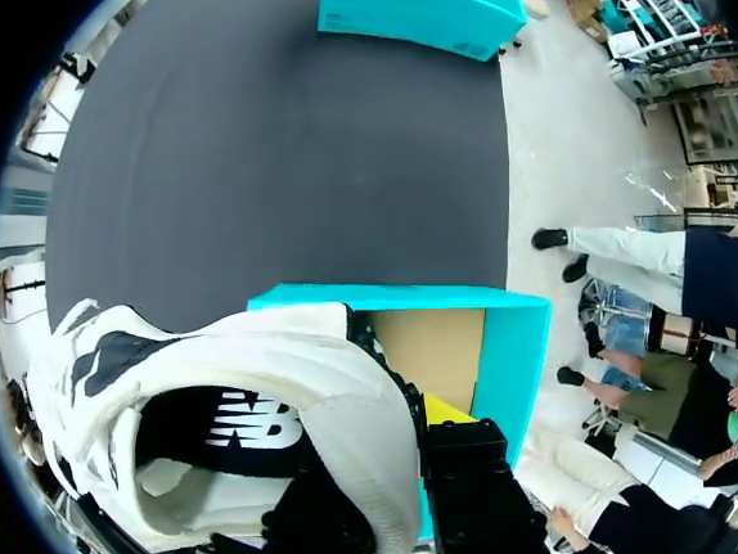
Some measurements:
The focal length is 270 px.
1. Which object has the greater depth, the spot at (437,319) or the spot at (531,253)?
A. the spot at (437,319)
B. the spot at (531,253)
B
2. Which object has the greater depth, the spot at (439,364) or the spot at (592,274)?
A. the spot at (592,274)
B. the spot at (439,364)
A
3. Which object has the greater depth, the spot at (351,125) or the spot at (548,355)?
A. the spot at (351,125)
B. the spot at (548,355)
B
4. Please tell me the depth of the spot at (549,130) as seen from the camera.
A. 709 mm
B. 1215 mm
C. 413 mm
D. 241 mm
B
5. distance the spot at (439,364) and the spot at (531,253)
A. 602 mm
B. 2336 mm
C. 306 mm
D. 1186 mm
D
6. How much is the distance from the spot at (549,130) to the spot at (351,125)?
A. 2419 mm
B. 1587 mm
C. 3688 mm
B
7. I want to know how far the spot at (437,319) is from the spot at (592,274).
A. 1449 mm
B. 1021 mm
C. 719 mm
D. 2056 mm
A
